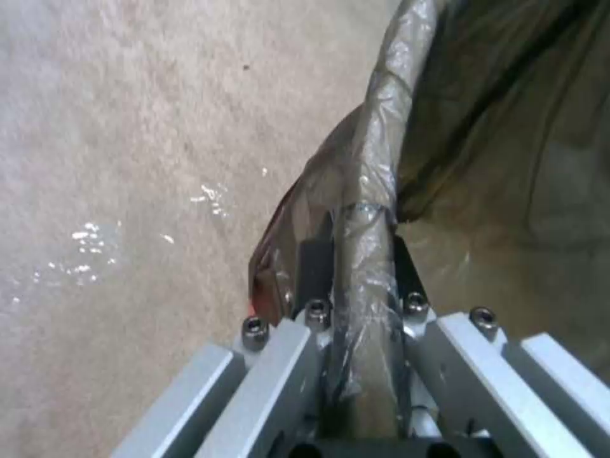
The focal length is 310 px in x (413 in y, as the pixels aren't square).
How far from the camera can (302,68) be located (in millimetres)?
517

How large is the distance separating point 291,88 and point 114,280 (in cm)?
32.4

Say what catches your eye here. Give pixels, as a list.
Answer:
- trash can (375, 159)

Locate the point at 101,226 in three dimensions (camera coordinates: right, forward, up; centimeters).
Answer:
(-21.5, 32.9, 0.7)

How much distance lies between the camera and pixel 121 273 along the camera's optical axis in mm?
325

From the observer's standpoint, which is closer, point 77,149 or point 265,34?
point 77,149

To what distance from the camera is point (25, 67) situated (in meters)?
0.333

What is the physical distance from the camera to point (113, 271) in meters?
0.323

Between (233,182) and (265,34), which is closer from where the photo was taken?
(233,182)

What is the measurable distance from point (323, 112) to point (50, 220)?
37.8 centimetres

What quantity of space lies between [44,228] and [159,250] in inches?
4.30

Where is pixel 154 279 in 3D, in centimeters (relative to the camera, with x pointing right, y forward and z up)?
(-16.2, 33.5, -3.6)

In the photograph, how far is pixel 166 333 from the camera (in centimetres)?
33.2

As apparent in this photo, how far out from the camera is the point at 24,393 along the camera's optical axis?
10.94 inches

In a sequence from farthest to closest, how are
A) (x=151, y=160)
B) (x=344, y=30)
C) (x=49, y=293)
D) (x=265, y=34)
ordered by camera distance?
(x=344, y=30)
(x=265, y=34)
(x=151, y=160)
(x=49, y=293)

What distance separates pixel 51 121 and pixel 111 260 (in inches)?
5.24

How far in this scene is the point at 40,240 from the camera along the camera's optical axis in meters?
0.308

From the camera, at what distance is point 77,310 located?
0.304 m
